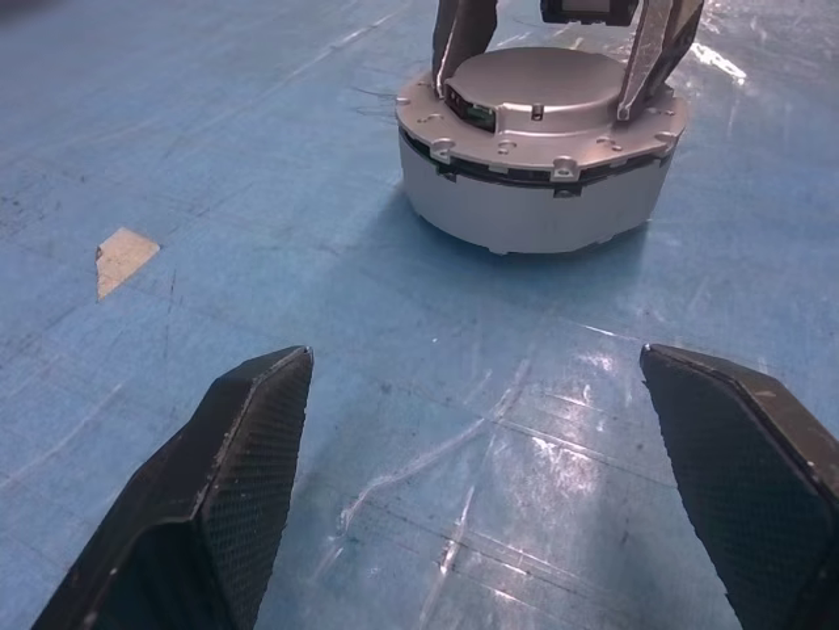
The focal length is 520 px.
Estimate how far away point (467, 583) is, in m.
0.113
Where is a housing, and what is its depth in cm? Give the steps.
Location: (538, 198)
Edge pixels: (399, 127), (684, 127)
Size in the image = 684 - 399 = 285 px
Actual size: about 8.5 cm
Depth = focal length * actual size / size in the image = 520 * 8.5 / 285 = 15.5 cm
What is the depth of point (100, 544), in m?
0.055
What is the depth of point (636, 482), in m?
0.126
